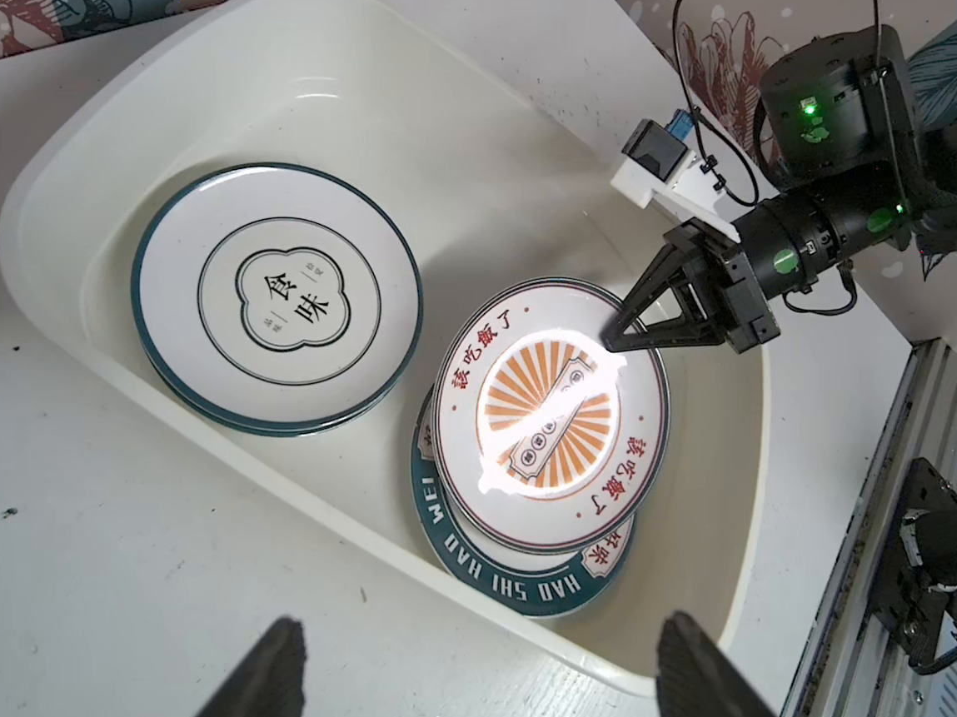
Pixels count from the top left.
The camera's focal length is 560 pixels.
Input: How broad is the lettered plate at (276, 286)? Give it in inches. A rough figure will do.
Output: 7 in
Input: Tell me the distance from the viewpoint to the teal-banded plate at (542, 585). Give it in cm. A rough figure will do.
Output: 38 cm
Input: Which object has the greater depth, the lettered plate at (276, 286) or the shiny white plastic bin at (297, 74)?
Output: the shiny white plastic bin
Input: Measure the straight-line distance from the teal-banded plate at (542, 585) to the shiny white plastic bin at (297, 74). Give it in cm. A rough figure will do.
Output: 40 cm
